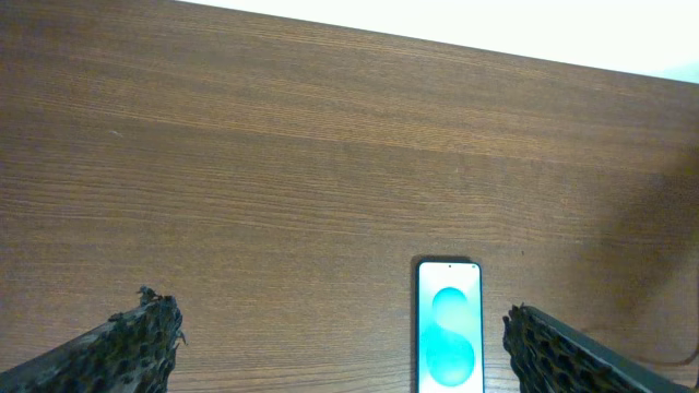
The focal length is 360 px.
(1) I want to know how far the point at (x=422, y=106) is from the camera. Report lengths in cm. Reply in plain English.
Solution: The z-distance from the camera to the point at (x=422, y=106) is 44.1cm.
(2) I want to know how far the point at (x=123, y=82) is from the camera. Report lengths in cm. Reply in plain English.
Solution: The z-distance from the camera to the point at (x=123, y=82) is 37.9cm.
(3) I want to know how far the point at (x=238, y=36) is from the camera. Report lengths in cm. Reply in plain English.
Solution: The z-distance from the camera to the point at (x=238, y=36) is 41.3cm.
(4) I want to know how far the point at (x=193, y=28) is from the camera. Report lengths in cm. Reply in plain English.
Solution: The z-distance from the camera to the point at (x=193, y=28) is 40.5cm.
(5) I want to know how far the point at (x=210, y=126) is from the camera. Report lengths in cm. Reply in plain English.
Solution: The z-distance from the camera to the point at (x=210, y=126) is 38.8cm.
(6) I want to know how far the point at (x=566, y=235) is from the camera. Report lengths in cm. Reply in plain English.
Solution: The z-distance from the camera to the point at (x=566, y=235) is 44.6cm.
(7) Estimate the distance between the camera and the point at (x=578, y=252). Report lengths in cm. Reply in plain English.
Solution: The distance between the camera and the point at (x=578, y=252) comes out to 44.4cm.
